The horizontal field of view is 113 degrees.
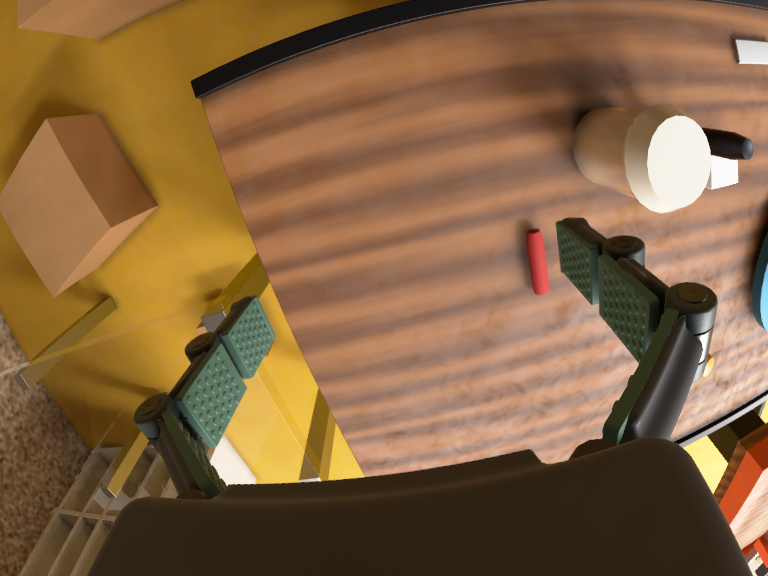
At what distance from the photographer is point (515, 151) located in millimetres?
373

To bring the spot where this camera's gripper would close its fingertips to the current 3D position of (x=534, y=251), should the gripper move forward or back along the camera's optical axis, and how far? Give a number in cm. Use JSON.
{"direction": "forward", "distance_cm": 22.8}

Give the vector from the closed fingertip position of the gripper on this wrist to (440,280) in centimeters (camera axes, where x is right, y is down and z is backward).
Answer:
(5.4, -0.6, -26.2)

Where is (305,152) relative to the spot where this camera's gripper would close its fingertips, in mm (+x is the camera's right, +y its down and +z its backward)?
(-90, -136, -204)

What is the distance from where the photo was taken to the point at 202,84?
0.330 metres

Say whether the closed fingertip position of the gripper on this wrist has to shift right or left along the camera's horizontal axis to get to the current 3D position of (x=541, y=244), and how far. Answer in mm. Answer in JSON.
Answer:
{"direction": "right", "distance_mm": 161}

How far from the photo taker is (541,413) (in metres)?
0.518

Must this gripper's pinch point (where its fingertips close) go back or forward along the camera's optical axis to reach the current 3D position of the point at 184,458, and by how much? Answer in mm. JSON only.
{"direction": "back", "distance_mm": 85}

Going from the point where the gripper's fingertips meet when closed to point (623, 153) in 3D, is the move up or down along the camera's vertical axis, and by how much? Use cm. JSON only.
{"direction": "up", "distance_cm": 11.2}

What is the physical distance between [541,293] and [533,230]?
75 millimetres

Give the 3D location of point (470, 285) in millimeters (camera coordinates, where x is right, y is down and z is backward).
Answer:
(99, -3, -435)

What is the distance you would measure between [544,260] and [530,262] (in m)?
0.016

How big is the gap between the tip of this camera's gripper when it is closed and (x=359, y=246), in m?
0.252

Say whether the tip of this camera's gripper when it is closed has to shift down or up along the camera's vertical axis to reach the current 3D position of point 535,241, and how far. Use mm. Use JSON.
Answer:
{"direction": "up", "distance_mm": 47}

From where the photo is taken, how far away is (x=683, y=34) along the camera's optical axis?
0.299 meters

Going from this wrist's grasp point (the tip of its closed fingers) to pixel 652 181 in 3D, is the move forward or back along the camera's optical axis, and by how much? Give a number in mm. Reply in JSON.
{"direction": "forward", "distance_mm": 85}

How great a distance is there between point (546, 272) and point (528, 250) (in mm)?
34

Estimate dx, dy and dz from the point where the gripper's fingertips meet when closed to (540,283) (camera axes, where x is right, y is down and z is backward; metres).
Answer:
(0.166, -0.003, -0.243)

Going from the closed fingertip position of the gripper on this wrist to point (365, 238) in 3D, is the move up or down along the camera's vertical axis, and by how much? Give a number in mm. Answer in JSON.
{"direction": "up", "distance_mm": 51}

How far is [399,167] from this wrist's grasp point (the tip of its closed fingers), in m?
0.243
